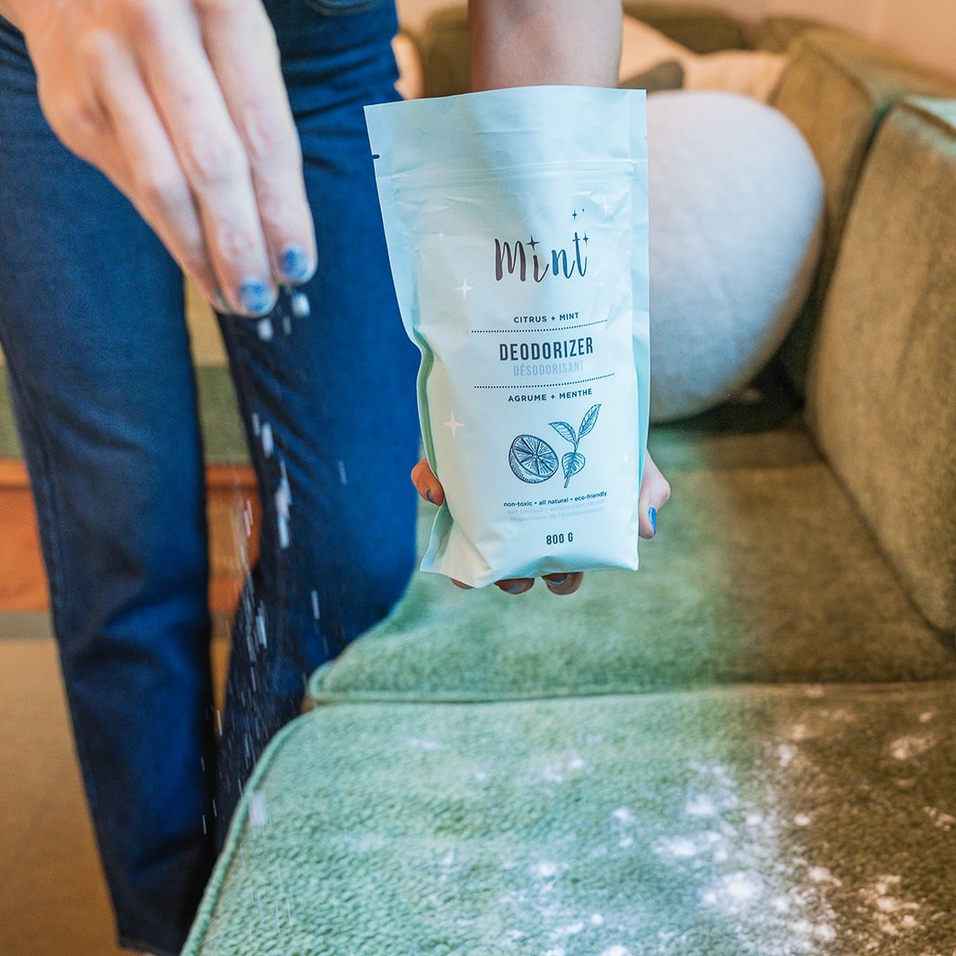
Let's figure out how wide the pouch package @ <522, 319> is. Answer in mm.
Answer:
118 mm.
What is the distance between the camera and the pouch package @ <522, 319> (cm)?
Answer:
73 cm.
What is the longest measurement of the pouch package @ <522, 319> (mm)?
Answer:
240 mm.
